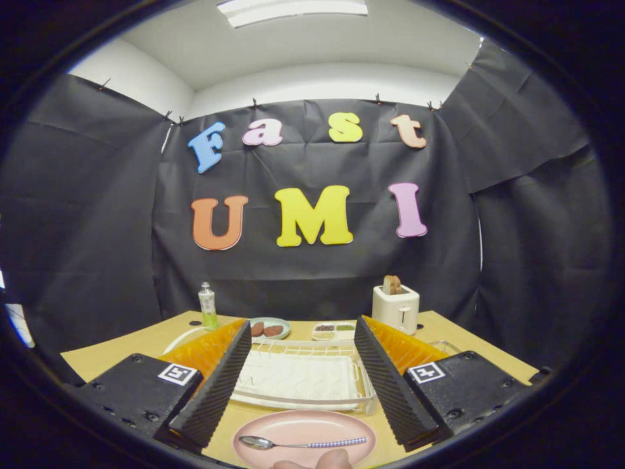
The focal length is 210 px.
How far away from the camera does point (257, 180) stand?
1009 millimetres

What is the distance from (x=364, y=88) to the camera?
1103 millimetres

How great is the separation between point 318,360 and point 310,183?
33.90 inches

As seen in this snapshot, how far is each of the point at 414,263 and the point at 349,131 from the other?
876 mm

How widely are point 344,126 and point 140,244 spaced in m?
1.36

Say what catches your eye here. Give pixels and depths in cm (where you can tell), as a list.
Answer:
- pink plate (305, 426)
- dish rack (301, 378): 35.4 cm

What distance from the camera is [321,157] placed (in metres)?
1.02

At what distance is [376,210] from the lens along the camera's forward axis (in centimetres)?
96.7

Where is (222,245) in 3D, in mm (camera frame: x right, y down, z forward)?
(-442, 59, 964)

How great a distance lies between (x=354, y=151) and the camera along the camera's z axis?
1019 millimetres

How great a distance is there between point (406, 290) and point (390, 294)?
0.06 metres

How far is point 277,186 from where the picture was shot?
39.51 inches

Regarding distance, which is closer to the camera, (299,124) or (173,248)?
(173,248)

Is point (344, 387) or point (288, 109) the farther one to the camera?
point (288, 109)

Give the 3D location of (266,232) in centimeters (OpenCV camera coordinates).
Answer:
(-21.5, -0.9, 97.3)

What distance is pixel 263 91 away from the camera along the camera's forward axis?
115.8 cm

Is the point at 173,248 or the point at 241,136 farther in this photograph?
the point at 241,136

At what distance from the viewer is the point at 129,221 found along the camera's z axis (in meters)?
0.77
